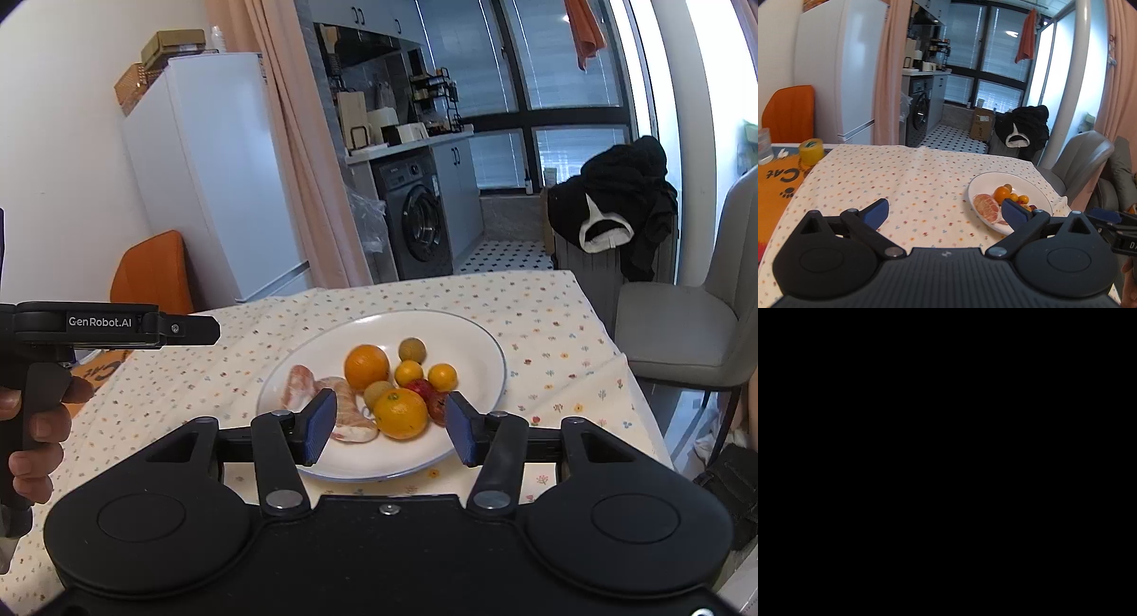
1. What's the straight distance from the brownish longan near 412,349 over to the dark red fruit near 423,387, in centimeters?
Approx. 5.5 centimetres
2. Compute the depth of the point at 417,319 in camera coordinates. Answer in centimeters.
Approx. 35.2 centimetres
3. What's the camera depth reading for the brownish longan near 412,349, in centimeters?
Approx. 32.4 centimetres
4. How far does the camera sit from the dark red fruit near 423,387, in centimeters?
Approx. 27.6 centimetres
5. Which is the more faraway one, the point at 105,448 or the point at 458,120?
The point at 458,120
